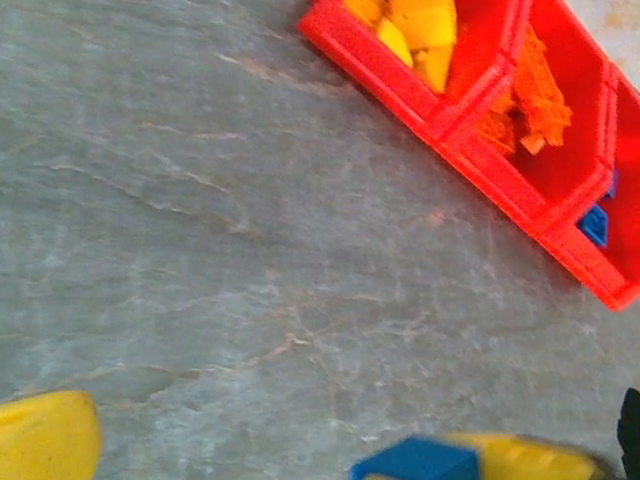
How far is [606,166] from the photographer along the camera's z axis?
1.293ft

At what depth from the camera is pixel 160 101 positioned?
28.3 cm

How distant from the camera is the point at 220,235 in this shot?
0.936 ft

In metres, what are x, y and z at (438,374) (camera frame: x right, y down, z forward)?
(0.079, 0.089, 0.353)

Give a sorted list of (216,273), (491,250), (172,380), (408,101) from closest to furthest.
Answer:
(172,380)
(216,273)
(408,101)
(491,250)

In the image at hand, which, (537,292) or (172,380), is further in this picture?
(537,292)

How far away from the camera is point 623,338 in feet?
1.657

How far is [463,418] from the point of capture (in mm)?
357

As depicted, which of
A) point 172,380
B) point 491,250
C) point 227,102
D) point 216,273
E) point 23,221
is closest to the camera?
point 23,221

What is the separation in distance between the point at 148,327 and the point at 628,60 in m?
0.712

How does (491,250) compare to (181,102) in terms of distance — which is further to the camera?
(491,250)

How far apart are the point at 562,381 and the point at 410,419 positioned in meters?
0.175

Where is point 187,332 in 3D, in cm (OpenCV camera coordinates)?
(-6.4, 4.5, 26.4)

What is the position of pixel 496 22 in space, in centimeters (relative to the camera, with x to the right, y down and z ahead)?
(12.6, -15.5, 36.7)

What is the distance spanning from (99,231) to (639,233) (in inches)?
17.58

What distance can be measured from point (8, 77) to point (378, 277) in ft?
0.740

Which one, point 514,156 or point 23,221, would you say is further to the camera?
point 514,156

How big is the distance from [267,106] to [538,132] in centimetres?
22.7

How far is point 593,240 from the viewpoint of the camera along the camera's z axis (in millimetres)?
427

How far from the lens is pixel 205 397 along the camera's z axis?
26.2 centimetres

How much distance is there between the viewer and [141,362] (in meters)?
0.249

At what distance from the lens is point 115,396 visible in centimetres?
23.9
